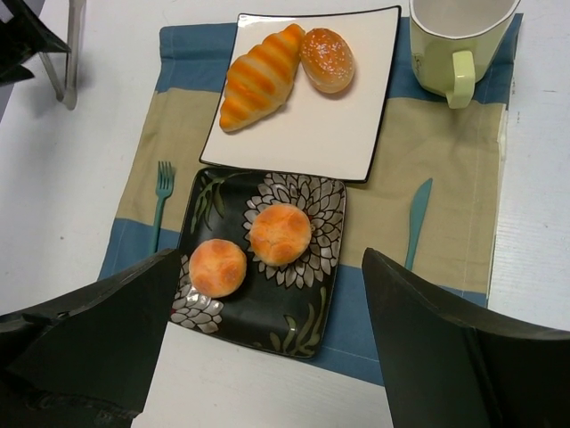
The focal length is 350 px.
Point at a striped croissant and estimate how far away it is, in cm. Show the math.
Pixel: (260, 79)
Edge pixels: (245, 54), (281, 105)
Apparent size = sqrt((281 - 245)^2 + (105 - 54)^2) = 62 px
True size ≈ 7.3 cm
Distance from the camera = focal length * true size / apparent size = 350 * 7.3 / 62 = 41.2 cm
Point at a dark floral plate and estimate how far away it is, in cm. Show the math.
Pixel: (276, 314)
Edge pixels: (241, 344), (273, 173)
Apparent size = sqrt((273 - 241)^2 + (344 - 173)^2) = 174 px
True size ≈ 19.2 cm
Distance from the camera = focal length * true size / apparent size = 350 * 19.2 / 174 = 38.6 cm
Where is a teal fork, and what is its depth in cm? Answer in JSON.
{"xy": [165, 180], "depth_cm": 47.6}
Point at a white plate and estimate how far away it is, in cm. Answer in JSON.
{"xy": [323, 135], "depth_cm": 40.5}
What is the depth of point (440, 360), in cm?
8.0
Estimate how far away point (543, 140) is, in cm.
33.9
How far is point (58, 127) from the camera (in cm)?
58.5
